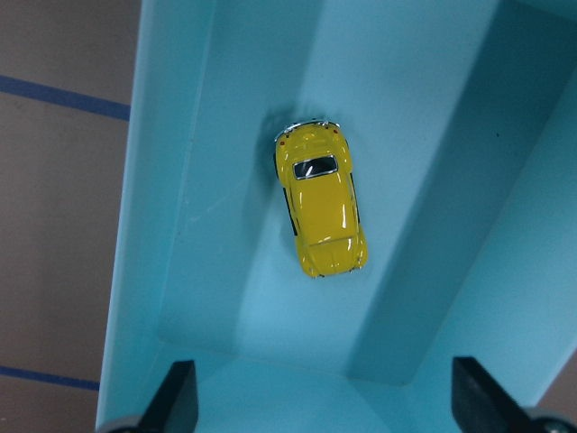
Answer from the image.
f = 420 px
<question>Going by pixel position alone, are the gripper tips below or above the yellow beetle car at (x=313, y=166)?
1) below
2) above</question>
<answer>1</answer>
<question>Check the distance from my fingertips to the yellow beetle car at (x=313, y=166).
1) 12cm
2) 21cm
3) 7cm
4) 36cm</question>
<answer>1</answer>
